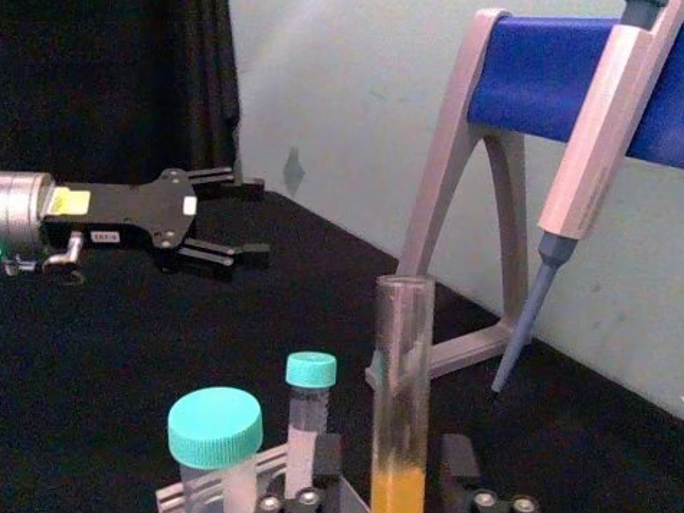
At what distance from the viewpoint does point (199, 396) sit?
8.64 inches

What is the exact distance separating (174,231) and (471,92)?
0.219m

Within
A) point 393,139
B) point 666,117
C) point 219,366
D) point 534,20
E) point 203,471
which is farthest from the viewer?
point 393,139

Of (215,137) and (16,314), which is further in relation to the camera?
(215,137)

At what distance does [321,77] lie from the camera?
0.766 m

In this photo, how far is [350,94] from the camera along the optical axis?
0.715m

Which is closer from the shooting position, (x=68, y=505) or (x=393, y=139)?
(x=68, y=505)

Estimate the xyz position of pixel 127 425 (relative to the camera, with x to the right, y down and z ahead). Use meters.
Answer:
(-0.146, 0.116, 0.388)

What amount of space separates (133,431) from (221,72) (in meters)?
0.746

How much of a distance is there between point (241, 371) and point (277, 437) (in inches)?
3.35

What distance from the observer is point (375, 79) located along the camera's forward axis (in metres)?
0.668

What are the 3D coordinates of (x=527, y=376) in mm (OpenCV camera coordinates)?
(153, 99, 458)

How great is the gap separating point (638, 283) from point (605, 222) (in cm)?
5.4

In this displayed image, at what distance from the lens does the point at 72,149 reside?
92.7 centimetres

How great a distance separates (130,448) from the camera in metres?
0.366

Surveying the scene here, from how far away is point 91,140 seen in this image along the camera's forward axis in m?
0.938

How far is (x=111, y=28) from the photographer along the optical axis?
0.906m

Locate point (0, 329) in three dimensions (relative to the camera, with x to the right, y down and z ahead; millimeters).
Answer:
(-300, 64, 508)

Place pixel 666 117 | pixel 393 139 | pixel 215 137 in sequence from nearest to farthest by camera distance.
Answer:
pixel 666 117, pixel 393 139, pixel 215 137

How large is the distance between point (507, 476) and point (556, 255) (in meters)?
0.155

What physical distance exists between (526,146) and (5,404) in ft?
1.504

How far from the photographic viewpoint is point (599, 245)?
45.1 cm

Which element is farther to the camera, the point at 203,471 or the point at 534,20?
the point at 534,20
